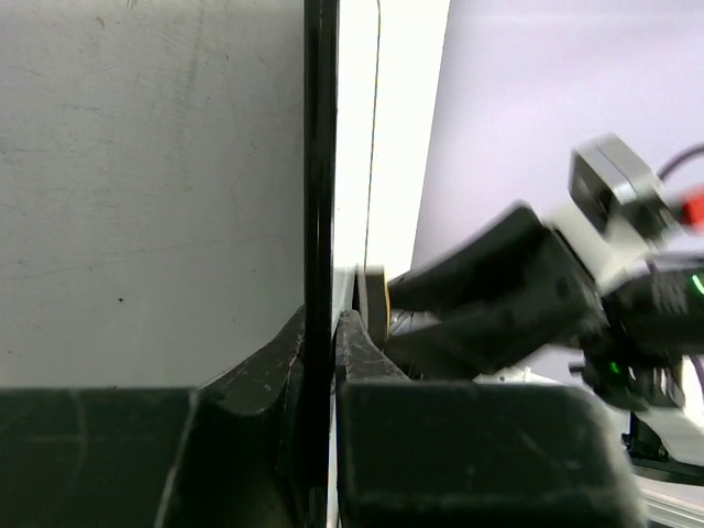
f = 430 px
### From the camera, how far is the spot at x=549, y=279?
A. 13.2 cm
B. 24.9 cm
B. 24.9 cm

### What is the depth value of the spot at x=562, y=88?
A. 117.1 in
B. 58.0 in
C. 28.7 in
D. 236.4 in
C. 28.7 in

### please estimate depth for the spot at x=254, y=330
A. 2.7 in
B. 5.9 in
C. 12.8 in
C. 12.8 in

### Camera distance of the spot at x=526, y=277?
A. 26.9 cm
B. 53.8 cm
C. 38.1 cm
A. 26.9 cm

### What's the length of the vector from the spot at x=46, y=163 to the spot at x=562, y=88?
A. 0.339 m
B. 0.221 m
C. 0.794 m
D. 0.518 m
C. 0.794 m

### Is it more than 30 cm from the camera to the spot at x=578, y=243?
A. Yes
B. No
B. No

